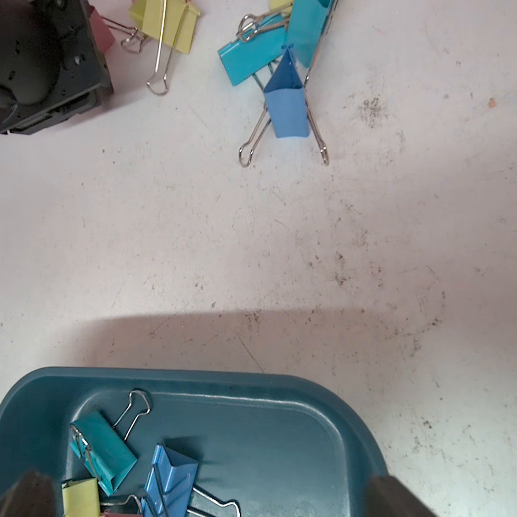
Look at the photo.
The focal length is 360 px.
Q1. What's the z-distance of the dark teal plastic storage tray at 287,452 from the camera?
(A) 9 inches
(B) 15 inches
(C) 6 inches
A1. (A) 9 inches

Q2. Which one is more distant from the lens: the blue clip at 283,90 or the yellow clip at 145,10?
(A) the blue clip
(B) the yellow clip
A2. (B) the yellow clip

Q3. How wide do my fingers need to spread to hold the blue clip at 283,90?
(A) 2 inches
(B) 1 inch
(C) 3 inches
A3. (B) 1 inch

Q4. How far off is the yellow clip at 145,10 from the dark teal plastic storage tray at 287,452?
(A) 13 inches
(B) 23 inches
(C) 7 inches
A4. (A) 13 inches

